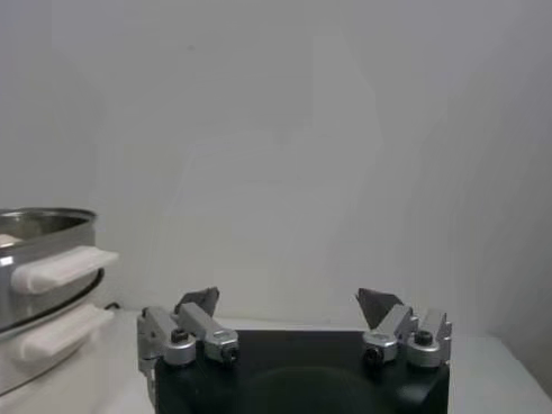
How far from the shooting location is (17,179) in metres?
0.715

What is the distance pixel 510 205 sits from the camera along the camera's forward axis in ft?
1.787

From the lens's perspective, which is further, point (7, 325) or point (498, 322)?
point (498, 322)

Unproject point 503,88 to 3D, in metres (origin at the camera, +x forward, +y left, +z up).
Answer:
(0.523, -0.322, 0.168)

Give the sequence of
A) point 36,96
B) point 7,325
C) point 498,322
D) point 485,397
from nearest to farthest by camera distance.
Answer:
point 7,325, point 485,397, point 498,322, point 36,96

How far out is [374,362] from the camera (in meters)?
0.146

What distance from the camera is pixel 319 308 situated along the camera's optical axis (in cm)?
62.4

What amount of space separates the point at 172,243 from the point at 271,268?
0.608ft

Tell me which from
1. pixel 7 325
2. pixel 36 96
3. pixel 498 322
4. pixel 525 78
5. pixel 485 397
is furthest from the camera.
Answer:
pixel 36 96

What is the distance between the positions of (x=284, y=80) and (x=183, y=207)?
0.275m

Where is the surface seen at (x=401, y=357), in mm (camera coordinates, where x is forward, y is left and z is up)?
(153, -52, -62)

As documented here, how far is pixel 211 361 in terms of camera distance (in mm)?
142

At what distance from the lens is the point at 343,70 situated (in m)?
0.561

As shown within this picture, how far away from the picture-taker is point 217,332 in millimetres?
151

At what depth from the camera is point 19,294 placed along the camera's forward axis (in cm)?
31.0

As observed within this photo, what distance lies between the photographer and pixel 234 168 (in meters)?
0.617

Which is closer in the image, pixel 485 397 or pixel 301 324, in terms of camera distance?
pixel 485 397

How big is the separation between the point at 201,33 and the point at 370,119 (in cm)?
30.7

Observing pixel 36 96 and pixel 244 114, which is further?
pixel 36 96

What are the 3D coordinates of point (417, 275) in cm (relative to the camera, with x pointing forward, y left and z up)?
(58.5, -22.4, -10.8)

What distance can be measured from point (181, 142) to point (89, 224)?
27.5 cm

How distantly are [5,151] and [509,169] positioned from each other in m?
0.894
